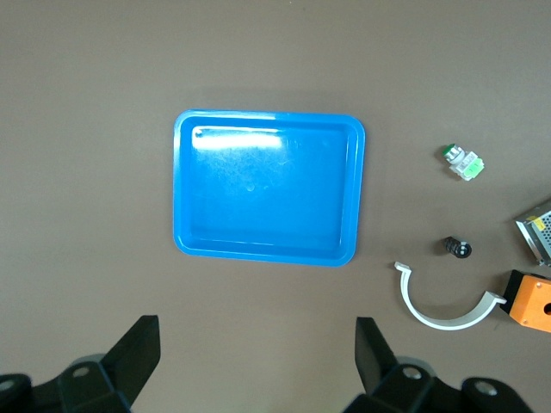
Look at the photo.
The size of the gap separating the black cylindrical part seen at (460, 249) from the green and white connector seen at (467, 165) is 101 mm.
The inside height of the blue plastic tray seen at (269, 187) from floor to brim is 28 mm.
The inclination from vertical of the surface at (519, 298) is 9 deg.
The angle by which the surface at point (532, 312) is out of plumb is 87 deg.
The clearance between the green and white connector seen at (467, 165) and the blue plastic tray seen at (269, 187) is 135 mm.
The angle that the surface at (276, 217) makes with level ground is 1 deg.
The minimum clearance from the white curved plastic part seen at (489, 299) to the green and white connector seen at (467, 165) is 173 mm.
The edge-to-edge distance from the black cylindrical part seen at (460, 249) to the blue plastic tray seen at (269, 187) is 155 mm.
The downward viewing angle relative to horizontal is 80 deg.
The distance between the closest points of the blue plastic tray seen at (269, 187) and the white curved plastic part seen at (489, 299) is 74 mm.
